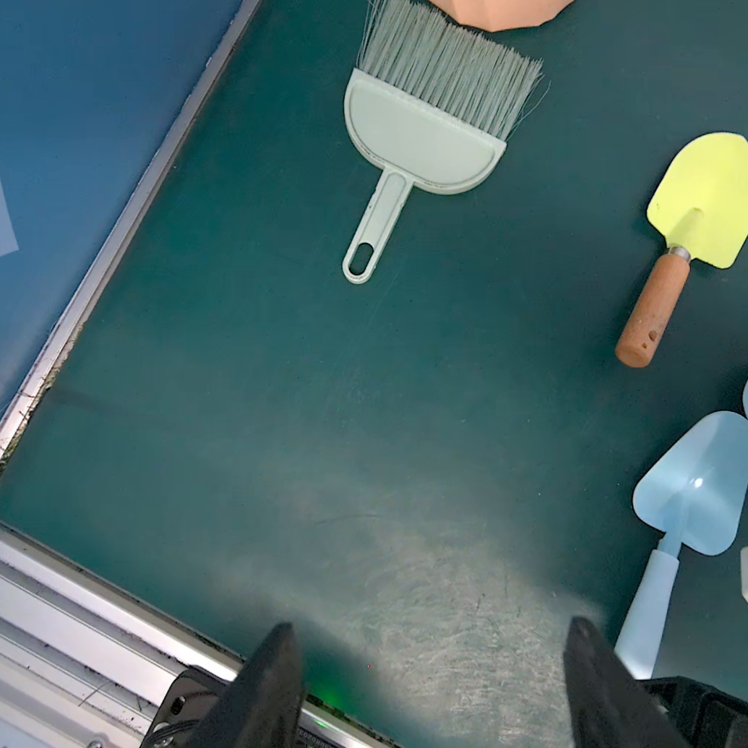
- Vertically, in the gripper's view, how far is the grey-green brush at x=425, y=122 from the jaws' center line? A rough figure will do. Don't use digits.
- Six centimetres up
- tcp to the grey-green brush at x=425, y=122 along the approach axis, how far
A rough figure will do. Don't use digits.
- Thirty-one centimetres
